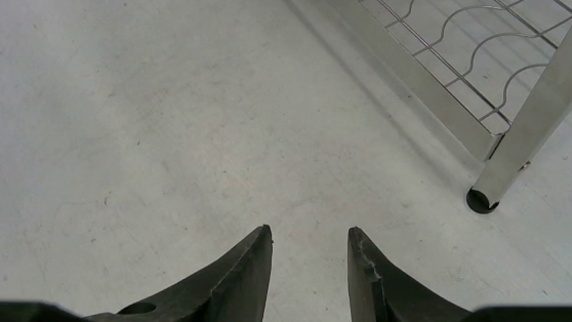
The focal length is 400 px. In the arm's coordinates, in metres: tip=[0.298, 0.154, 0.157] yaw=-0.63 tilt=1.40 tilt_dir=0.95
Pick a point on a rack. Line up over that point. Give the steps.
Rack: pixel (496, 30)
Where the gripper would land: (321, 319)
Offset right in the image ≈ 0.167 m
Offset up in the image ≈ 0.269 m
Image right, in the arm's axes = (cos(yaw), sin(yaw)) = (cos(-0.63), sin(-0.63)) = (0.808, -0.589)
Image up, in the arm's axes = (-sin(yaw), cos(yaw)) = (0.589, 0.808)
Move = offset right × image right + offset up × image up = 0.167 × (0.808, -0.589) + 0.269 × (0.589, 0.808) = (0.293, 0.119) m
Goal = tip + move = (0.298, 0.154) + (0.293, 0.119) = (0.591, 0.273) m
Length of the move = √(0.293² + 0.119²) = 0.316 m
Lined up before the move (within 0.02 m)? 0.316 ≥ 0.02, so no
